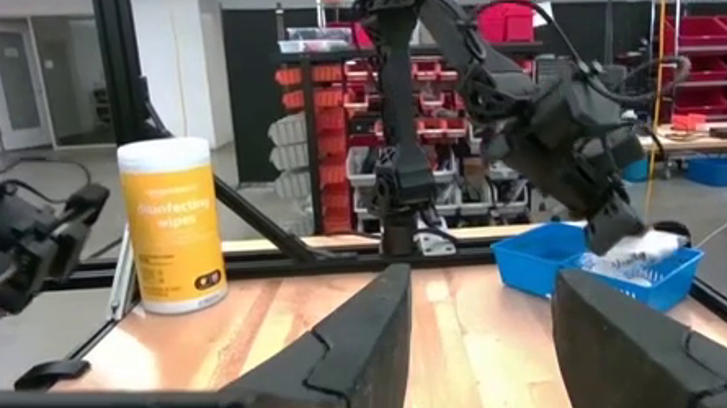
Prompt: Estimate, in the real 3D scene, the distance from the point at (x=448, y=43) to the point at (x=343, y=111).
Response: 2138 mm.

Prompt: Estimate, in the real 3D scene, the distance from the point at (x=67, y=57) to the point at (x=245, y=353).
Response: 6014 mm.

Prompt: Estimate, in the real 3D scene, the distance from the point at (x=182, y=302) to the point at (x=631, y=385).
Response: 687 mm.

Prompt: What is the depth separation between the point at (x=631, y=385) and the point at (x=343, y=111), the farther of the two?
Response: 2646 mm.

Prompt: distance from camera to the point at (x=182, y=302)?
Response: 696 mm.

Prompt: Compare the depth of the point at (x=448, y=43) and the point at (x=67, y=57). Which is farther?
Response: The point at (x=67, y=57).

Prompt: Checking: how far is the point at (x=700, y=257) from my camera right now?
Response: 593 mm.

